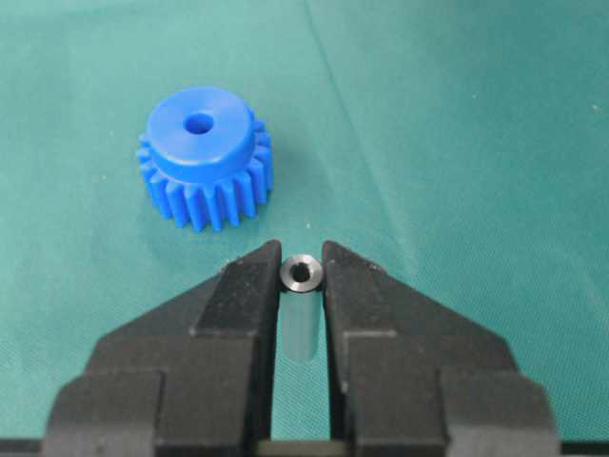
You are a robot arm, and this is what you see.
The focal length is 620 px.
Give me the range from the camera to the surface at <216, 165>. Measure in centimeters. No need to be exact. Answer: 28 centimeters
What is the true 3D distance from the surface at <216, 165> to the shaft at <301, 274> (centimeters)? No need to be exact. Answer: 14 centimeters
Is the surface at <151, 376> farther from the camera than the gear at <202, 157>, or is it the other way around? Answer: the gear at <202, 157>
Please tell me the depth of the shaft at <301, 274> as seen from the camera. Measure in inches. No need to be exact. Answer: 6 inches
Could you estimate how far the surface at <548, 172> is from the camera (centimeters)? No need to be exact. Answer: 32 centimeters
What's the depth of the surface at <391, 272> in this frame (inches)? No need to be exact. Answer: 12 inches
